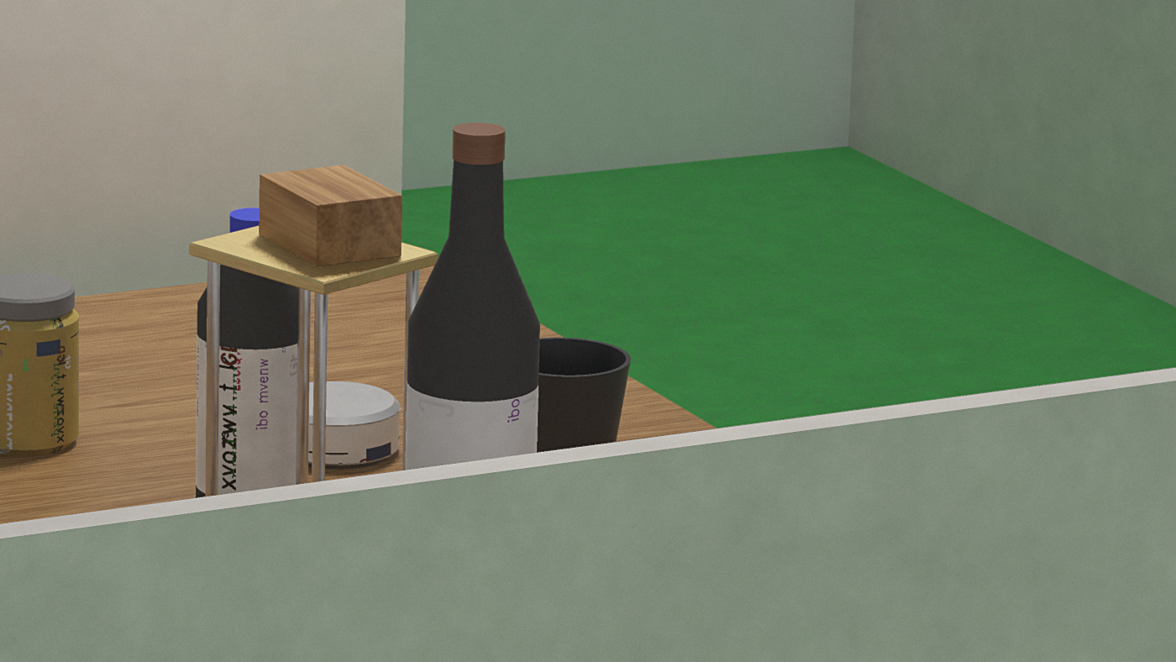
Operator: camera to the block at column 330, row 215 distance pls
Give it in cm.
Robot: 290 cm.
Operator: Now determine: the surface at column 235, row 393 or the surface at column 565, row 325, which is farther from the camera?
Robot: The surface at column 565, row 325.
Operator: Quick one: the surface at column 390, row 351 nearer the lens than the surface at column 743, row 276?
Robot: Yes.
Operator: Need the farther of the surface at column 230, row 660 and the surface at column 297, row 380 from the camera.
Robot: The surface at column 297, row 380.
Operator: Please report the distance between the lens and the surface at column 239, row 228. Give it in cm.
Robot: 303 cm.
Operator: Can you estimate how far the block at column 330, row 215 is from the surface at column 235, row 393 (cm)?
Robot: 18 cm.
